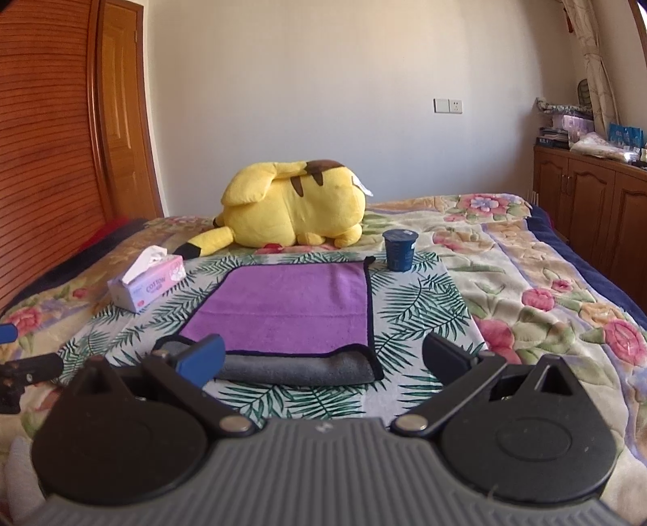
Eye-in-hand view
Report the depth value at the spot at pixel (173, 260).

0.552 m.

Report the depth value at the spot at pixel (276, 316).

0.436 m.

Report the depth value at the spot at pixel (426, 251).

0.623 m.

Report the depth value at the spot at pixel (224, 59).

1.429 m.

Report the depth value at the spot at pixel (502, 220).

0.796 m.

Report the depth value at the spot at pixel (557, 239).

0.672 m.

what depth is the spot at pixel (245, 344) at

That's 0.380 m.

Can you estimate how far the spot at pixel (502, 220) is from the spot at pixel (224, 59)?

Just about 1.731 m.

